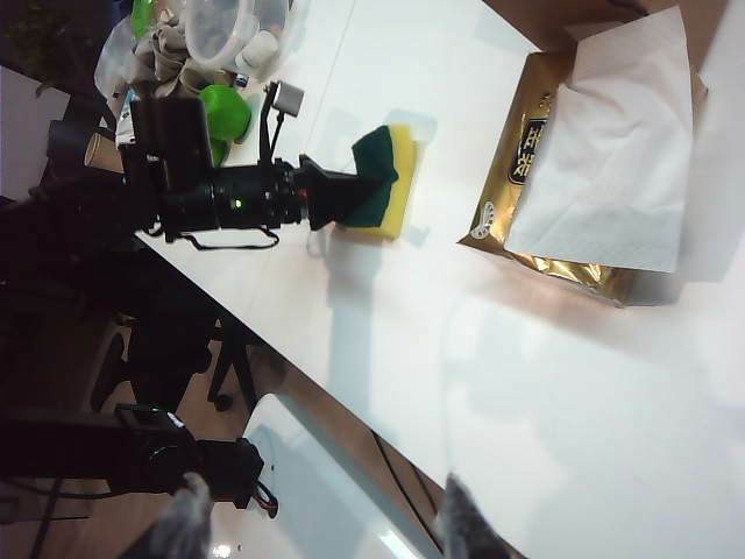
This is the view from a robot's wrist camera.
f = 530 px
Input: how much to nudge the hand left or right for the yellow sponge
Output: Right by 0.024 meters.
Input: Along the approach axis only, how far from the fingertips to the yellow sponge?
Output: ~0.428 meters.
